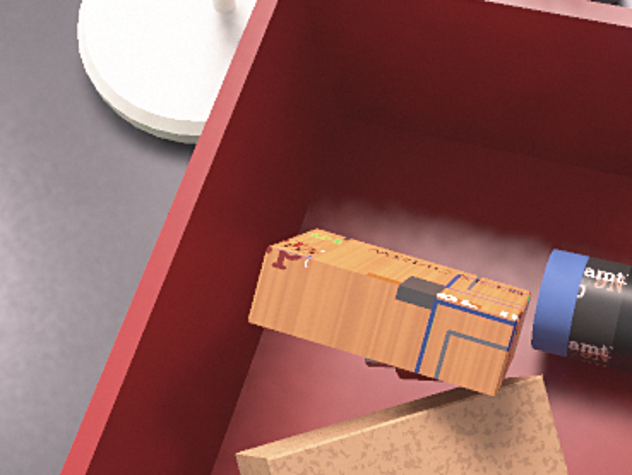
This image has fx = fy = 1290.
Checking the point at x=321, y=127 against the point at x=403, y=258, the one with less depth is the point at x=403, y=258.
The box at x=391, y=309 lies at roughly 40 cm from the camera.
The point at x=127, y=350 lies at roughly 45 cm from the camera.
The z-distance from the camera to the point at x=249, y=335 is 55 cm.
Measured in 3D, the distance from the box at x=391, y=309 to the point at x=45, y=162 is 28 cm.
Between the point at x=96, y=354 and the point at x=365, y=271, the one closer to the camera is the point at x=365, y=271.
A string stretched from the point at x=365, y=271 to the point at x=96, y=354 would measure 21 cm.
